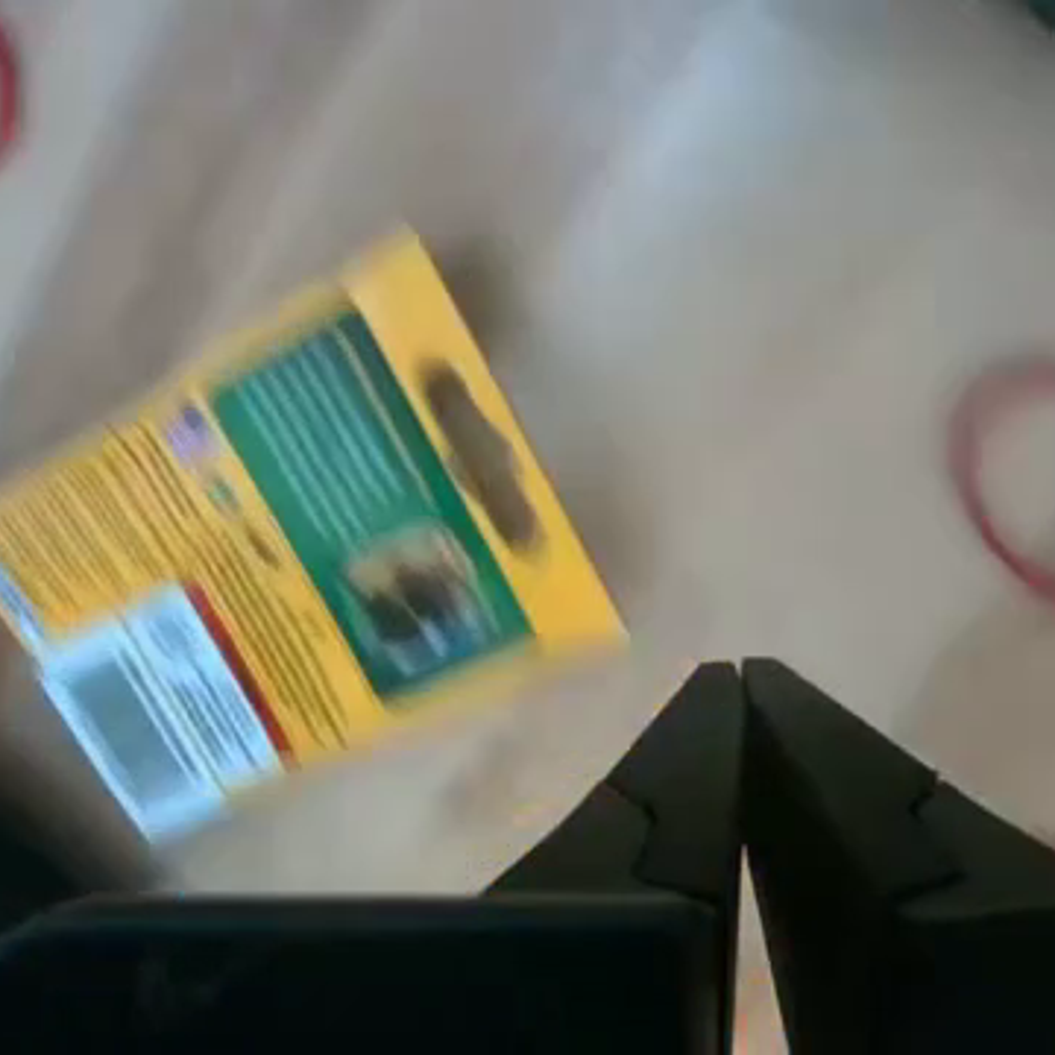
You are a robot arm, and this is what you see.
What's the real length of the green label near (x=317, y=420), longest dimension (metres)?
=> 0.059 m
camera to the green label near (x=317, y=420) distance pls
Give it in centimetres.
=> 15.4 cm
